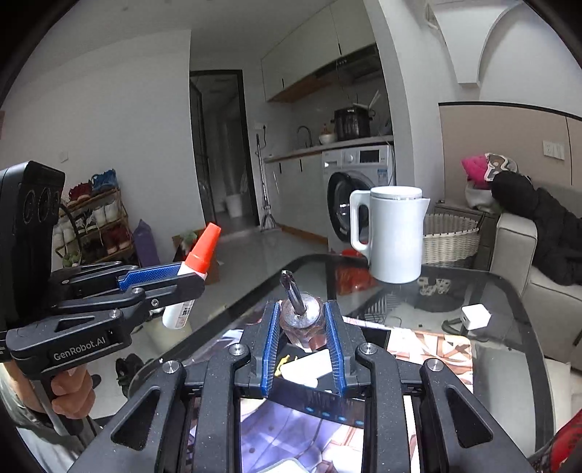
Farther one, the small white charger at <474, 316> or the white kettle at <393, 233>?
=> The more distant is the white kettle.
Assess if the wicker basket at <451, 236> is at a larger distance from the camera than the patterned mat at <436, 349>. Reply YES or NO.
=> YES.
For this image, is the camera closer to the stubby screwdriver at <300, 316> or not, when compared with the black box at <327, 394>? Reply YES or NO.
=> YES.
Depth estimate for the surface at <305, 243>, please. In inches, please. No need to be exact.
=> Its depth is about 85 in.
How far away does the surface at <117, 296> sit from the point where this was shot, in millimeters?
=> Its depth is about 86 mm.
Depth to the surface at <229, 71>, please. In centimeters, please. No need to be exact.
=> It's about 197 cm away.
